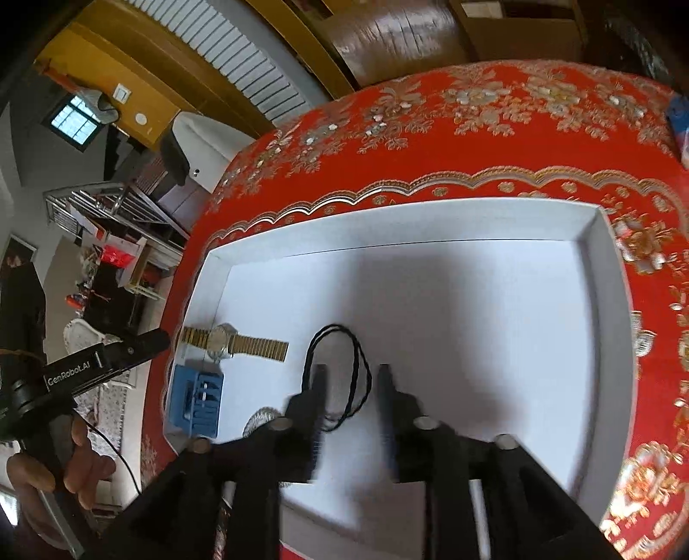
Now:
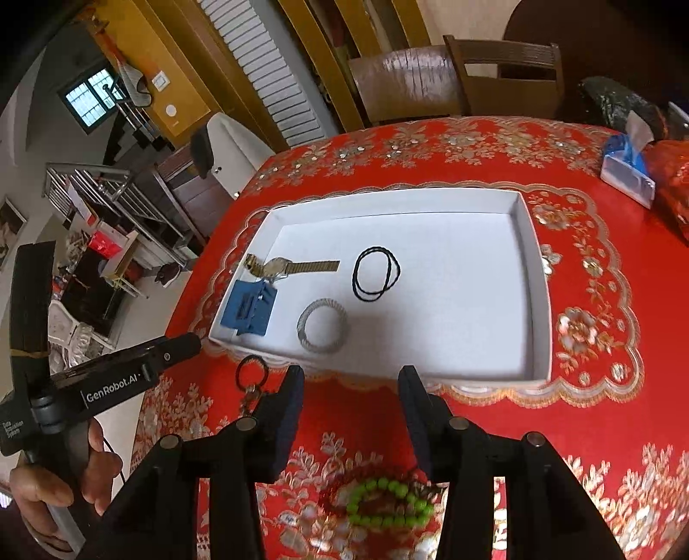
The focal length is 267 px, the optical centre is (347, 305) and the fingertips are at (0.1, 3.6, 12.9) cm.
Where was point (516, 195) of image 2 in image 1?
[593, 210]
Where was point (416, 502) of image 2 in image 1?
out of view
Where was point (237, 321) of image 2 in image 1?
[183, 419]
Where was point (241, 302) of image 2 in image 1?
[187, 392]
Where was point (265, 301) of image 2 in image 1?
[208, 398]
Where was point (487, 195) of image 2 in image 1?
[543, 210]
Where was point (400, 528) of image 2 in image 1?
out of view
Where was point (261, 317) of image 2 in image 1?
[206, 418]
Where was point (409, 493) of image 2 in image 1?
out of view
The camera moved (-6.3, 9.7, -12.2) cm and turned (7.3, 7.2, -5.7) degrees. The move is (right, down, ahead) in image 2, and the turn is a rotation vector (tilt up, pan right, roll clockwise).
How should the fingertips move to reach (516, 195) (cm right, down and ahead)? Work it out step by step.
In image 1: (593, 210)
Lens distortion: too large to triangulate
Depth by eye ≈ 23.3 cm
Right of the camera ≈ 18.7 cm
Down from the camera ≈ -12.2 cm
Offset = (right, down, depth) - fingertips = (18.7, -12.2, 23.3) - (0.1, 3.6, 12.9) = (18.6, -15.8, 10.4) cm
Between the fingers? no
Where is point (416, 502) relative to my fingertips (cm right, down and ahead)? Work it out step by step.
In image 1: out of view, so can't triangulate
Depth by eye ≈ 15.2 cm
Right of the camera ≈ 5.1 cm
Down from the camera ≈ 14.5 cm
Offset = (right, down, depth) - fingertips = (5.1, 14.5, 15.2) - (0.1, 3.6, 12.9) = (5.0, 10.9, 2.3) cm
Between the fingers? no
